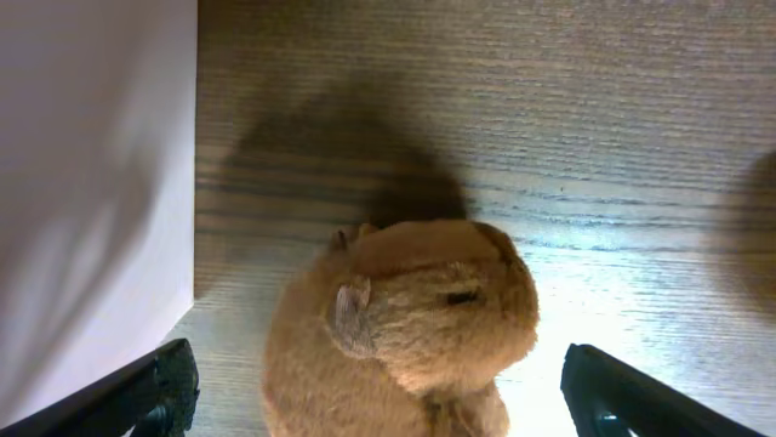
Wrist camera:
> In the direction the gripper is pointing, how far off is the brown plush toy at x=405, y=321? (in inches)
0.5 inches
